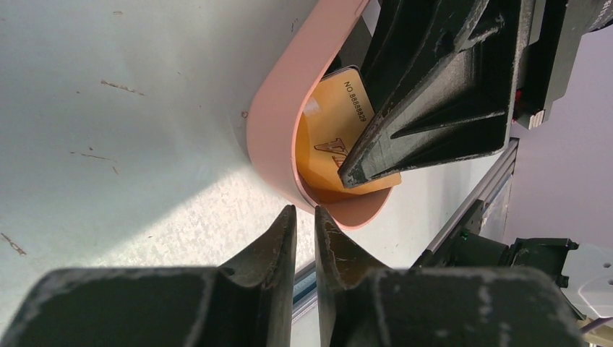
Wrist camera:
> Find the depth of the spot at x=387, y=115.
roughly 13.9 centimeters
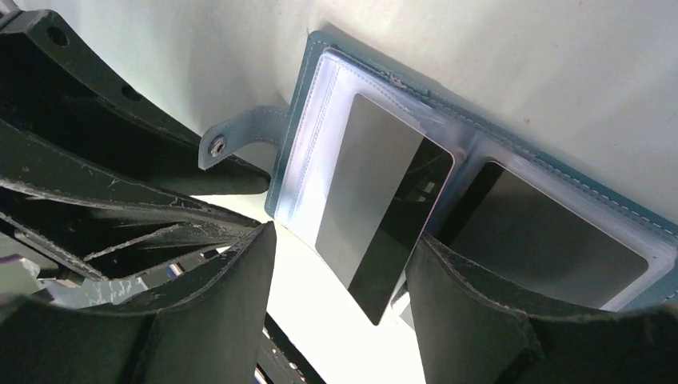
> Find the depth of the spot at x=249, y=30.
roughly 17.1 centimeters
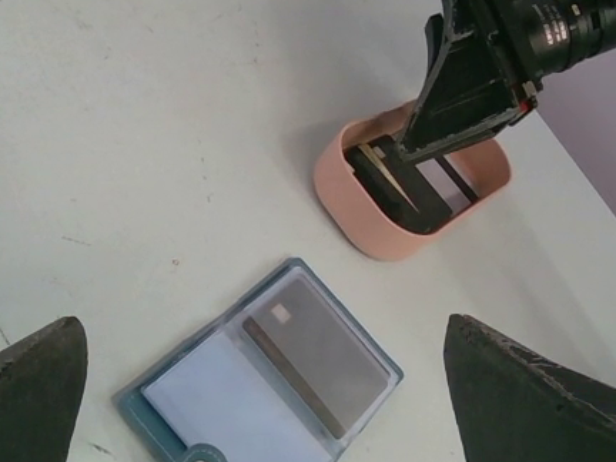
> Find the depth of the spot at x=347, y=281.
roughly 42.0 centimeters
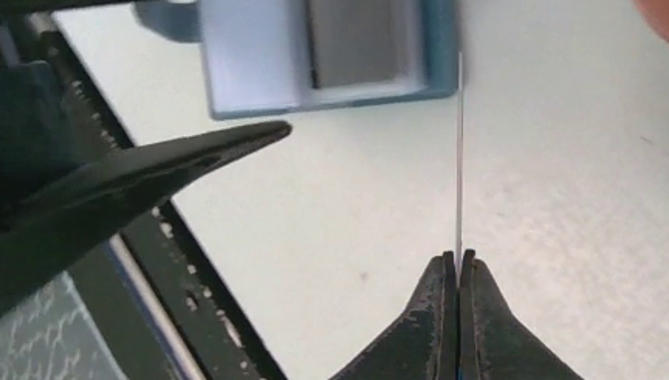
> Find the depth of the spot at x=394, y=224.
roughly 29.6 centimeters
